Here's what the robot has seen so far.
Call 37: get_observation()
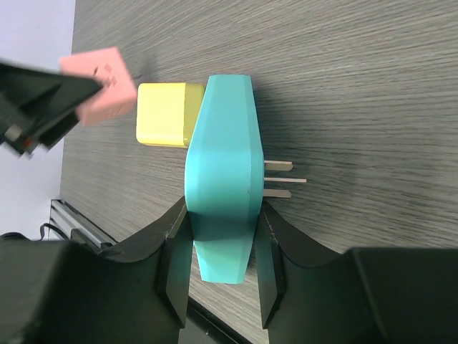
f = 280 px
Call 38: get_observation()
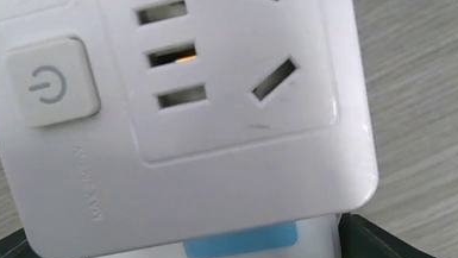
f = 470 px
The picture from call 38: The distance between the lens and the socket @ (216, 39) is 76 millimetres.
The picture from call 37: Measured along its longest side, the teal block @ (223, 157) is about 132 millimetres.
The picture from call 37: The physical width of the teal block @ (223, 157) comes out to 31 millimetres.
